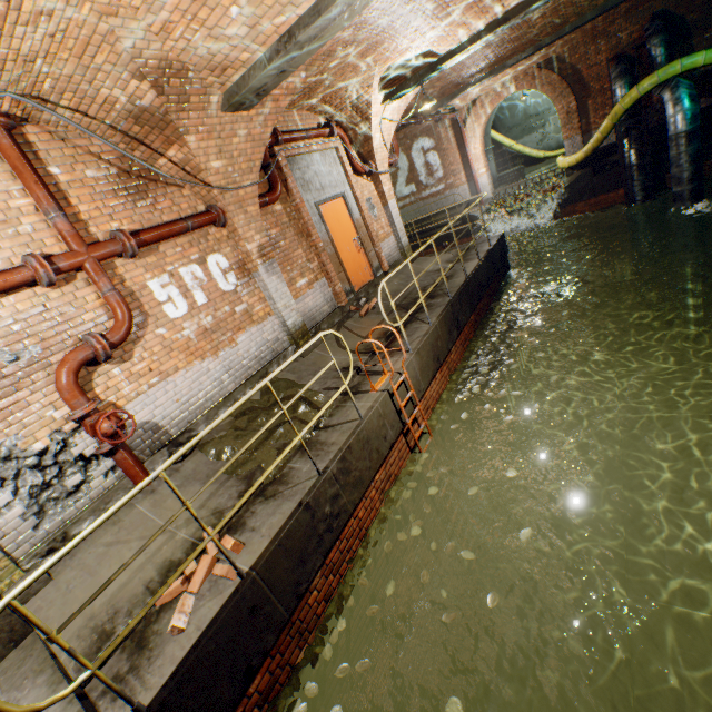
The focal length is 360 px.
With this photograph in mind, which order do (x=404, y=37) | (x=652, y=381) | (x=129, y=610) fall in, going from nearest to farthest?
(x=129, y=610) < (x=404, y=37) < (x=652, y=381)

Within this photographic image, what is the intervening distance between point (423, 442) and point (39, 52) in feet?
21.2

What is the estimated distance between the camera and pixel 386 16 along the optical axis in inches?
215

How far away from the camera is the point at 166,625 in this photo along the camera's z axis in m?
3.10

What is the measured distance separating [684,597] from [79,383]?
9.60m

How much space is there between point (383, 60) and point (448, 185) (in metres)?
11.9

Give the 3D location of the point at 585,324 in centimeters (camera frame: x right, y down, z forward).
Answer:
(915, -126, 1417)

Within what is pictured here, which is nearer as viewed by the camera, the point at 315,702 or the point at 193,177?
the point at 315,702

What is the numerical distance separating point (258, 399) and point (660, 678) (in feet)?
23.9

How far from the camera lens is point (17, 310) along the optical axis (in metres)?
3.88

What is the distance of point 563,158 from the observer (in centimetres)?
1442

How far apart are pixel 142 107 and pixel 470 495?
8.17 m

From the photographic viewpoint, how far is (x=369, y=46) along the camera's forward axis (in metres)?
6.24

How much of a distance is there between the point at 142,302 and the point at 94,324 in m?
0.67

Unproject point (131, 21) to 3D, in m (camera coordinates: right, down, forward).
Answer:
(-2.06, -3.08, 3.28)

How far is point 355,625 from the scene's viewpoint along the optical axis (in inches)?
168

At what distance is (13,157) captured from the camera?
12.7 feet

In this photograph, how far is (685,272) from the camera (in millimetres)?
11000

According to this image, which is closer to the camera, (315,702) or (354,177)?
(315,702)

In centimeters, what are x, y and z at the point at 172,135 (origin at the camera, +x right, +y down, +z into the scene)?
(-239, -288, 465)

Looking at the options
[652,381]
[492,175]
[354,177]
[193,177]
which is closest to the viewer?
[193,177]

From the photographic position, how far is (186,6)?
3.32 m

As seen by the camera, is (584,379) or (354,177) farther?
(584,379)
